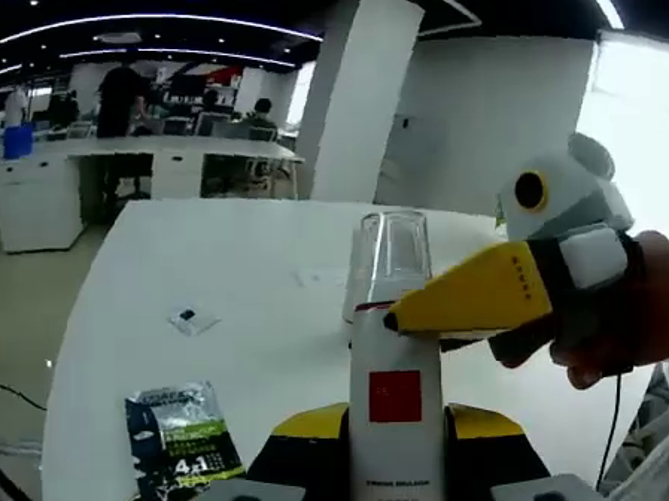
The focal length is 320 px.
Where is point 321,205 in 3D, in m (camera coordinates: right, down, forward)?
(-0.052, -0.169, 1.172)

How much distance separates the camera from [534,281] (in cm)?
7.8

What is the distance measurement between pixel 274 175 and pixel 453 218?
3040 millimetres

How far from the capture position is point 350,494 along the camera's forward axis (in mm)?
74

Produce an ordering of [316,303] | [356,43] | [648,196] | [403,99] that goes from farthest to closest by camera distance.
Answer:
[403,99]
[356,43]
[648,196]
[316,303]

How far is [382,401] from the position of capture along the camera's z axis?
86 millimetres

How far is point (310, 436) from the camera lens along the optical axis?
0.273ft

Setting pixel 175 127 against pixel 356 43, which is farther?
pixel 175 127

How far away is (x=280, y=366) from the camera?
1.292 ft

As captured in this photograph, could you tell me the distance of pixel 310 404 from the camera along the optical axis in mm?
340

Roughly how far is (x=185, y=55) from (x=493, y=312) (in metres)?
6.893

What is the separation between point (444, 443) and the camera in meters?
0.077

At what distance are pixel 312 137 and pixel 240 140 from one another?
79.3 centimetres

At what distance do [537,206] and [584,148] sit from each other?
0.054 metres

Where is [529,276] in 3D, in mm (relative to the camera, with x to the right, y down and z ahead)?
(56, 7, 78)

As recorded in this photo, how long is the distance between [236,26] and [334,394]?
568.5 centimetres

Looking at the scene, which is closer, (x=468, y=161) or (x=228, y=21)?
(x=468, y=161)

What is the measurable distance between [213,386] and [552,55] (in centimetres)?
319.4

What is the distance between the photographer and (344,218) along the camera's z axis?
3.472 ft

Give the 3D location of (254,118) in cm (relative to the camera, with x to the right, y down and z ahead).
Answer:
(-101.8, -157.0, 349.4)

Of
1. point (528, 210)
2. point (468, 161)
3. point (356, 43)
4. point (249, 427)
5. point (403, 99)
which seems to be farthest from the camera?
point (403, 99)

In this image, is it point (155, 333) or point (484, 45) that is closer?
point (155, 333)

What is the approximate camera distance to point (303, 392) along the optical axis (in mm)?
355
